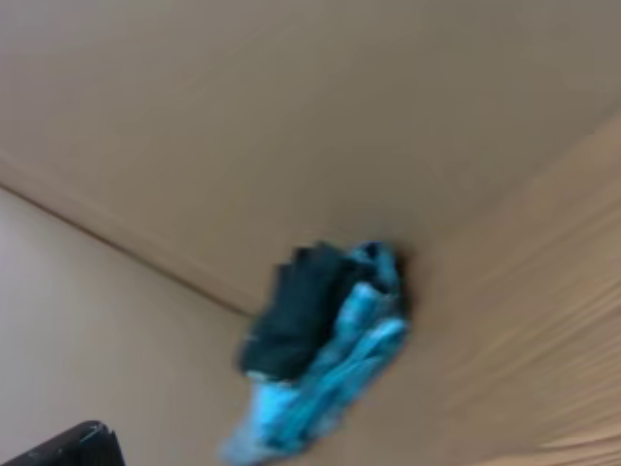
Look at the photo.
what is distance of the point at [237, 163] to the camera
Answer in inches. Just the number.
34.0
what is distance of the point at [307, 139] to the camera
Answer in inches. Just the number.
30.7
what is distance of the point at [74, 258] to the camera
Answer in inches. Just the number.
44.0
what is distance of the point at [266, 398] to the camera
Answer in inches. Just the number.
30.9
